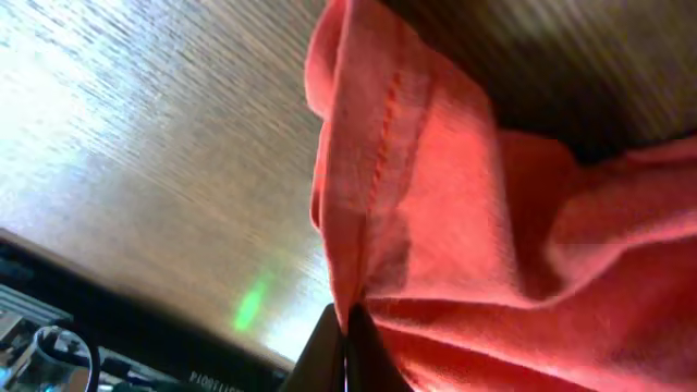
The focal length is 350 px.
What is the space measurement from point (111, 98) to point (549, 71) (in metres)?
0.113

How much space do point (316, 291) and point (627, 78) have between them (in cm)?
12.8

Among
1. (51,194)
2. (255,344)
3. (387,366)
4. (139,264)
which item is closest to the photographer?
(387,366)

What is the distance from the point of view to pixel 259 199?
0.389ft

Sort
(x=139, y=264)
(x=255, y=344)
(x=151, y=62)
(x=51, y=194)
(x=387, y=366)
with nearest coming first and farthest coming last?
(x=387, y=366) < (x=151, y=62) < (x=51, y=194) < (x=139, y=264) < (x=255, y=344)

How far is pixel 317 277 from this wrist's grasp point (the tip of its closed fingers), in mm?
52

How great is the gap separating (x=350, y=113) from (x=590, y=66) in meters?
0.047

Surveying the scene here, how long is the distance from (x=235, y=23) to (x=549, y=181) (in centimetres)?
7.8

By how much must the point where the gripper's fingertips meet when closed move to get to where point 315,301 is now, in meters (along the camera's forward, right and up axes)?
(0.066, -0.015, -0.014)

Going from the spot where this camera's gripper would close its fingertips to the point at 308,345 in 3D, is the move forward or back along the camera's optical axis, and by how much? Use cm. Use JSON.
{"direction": "back", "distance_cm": 2.5}

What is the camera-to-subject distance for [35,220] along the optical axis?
172 millimetres

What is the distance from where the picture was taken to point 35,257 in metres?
0.205

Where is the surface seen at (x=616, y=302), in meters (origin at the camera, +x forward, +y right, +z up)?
(0.088, 0.067, -0.027)

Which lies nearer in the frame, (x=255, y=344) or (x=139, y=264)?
(x=139, y=264)

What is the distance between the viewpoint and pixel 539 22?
0.206ft

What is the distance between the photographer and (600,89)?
6.8cm

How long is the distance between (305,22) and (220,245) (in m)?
0.103

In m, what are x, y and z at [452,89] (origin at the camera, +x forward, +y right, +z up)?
(0.071, 0.020, 0.021)

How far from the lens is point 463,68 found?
71 millimetres

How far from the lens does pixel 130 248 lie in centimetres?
16.9

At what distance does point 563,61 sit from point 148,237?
0.164 m

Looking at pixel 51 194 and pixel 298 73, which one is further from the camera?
pixel 51 194

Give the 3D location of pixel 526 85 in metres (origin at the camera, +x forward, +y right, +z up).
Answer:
(0.071, 0.036, 0.022)

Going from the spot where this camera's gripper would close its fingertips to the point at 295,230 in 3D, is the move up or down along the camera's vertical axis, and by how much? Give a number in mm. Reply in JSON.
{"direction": "up", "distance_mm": 22}

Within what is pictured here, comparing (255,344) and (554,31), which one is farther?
(255,344)

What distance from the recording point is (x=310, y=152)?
0.099 m

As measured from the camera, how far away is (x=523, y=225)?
0.082 meters
